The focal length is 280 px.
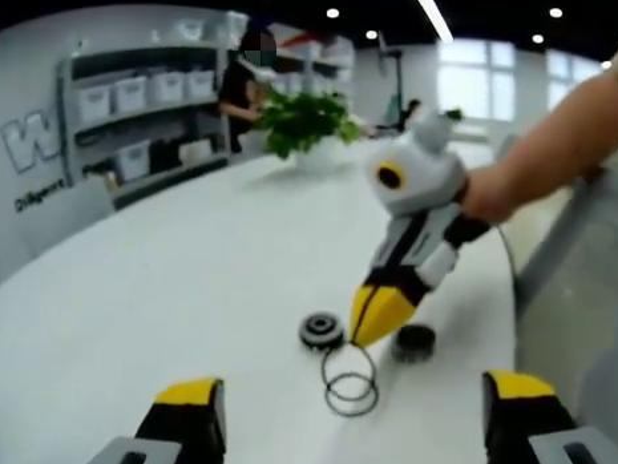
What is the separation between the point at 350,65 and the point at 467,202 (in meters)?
4.82

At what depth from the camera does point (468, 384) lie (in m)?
0.19

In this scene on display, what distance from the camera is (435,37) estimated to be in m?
3.83

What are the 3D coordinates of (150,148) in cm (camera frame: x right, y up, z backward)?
(-132.6, 69.7, -201.2)

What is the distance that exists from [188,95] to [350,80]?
321.4cm

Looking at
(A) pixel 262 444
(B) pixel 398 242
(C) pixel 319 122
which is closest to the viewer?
(A) pixel 262 444

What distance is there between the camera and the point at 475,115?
3936 millimetres

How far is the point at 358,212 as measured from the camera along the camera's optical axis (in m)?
0.58

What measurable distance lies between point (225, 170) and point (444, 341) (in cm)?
121.9

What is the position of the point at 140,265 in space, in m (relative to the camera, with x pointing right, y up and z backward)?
(-0.328, -0.057, -0.473)

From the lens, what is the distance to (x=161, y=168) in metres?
2.12

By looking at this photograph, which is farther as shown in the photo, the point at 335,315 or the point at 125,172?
the point at 125,172

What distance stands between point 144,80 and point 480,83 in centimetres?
481.8

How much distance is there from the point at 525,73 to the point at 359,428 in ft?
17.97

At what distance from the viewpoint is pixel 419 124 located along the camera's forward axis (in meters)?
0.20

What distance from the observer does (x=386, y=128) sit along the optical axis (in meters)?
2.03

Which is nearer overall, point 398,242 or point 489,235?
point 398,242

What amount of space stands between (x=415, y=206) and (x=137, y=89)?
2245 millimetres

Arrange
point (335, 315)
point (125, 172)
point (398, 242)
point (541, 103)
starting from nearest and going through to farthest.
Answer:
point (398, 242)
point (335, 315)
point (125, 172)
point (541, 103)

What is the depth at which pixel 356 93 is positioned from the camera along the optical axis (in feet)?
15.70

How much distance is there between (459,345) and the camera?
23.0cm

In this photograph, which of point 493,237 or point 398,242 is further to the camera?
point 493,237

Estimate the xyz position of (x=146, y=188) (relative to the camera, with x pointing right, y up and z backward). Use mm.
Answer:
(-1522, 420, -2309)
